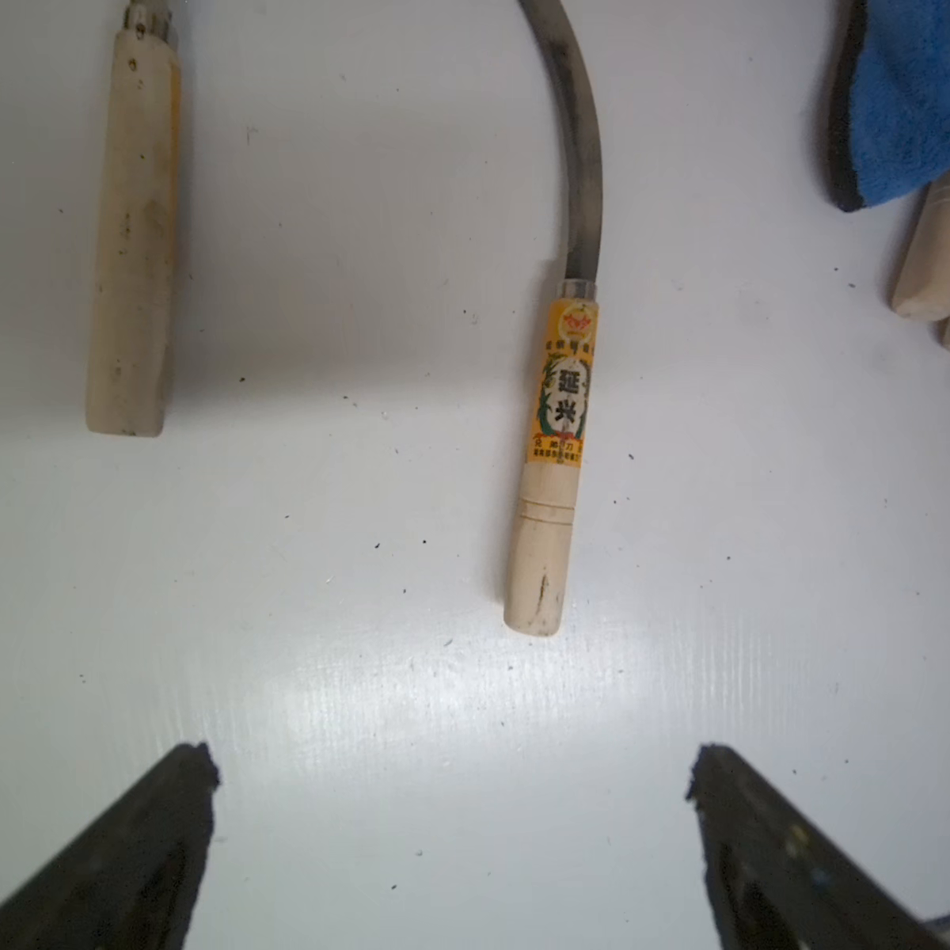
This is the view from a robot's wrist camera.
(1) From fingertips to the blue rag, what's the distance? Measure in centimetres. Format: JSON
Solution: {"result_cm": 30.6}
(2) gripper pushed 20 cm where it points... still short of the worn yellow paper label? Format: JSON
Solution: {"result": false}
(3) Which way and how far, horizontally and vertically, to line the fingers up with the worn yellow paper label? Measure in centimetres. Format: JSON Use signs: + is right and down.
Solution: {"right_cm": 4.2, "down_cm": -0.9}
